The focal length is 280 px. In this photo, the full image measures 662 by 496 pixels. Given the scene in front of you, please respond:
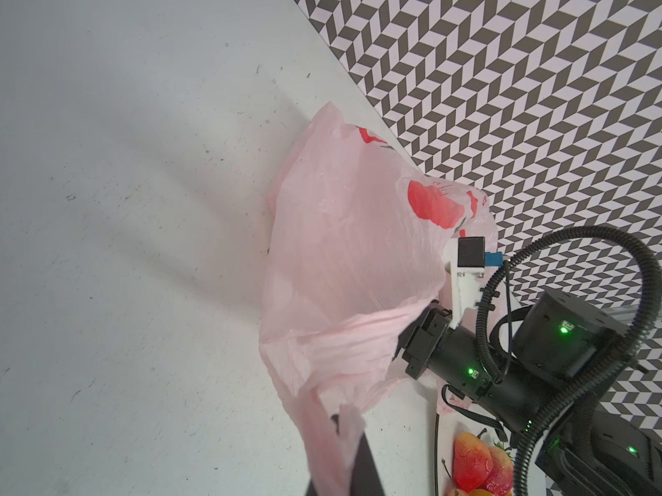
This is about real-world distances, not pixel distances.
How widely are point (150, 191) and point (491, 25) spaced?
1.694 feet

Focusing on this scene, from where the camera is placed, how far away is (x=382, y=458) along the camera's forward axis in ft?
1.07

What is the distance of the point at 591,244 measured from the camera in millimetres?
654

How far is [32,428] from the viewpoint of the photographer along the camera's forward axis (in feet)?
0.54

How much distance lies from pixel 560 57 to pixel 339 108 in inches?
13.42

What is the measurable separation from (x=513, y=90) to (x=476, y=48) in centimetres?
9.4

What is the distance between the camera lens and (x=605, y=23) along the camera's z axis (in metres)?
0.41

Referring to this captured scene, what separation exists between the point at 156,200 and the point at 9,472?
18.9cm

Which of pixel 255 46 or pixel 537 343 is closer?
pixel 537 343

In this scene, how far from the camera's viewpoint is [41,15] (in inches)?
9.29

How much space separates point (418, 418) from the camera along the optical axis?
389mm

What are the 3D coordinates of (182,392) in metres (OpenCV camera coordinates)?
(-0.121, 0.111, 0.218)

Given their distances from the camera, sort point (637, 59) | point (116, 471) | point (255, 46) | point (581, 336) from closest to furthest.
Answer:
point (116, 471), point (581, 336), point (255, 46), point (637, 59)

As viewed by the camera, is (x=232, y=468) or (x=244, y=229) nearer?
(x=232, y=468)

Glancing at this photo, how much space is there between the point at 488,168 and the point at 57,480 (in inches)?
28.12

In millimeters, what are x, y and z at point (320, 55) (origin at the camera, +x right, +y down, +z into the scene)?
(-15, -290, 471)

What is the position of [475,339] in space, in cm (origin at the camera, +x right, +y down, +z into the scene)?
(14.3, 8.6, 27.1)

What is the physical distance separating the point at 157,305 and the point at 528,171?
669mm

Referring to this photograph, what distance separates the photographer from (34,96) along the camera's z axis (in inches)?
8.53

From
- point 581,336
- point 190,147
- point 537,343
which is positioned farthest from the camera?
point 190,147

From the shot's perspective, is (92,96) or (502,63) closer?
(92,96)

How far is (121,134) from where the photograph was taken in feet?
0.81

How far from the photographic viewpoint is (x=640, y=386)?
655mm
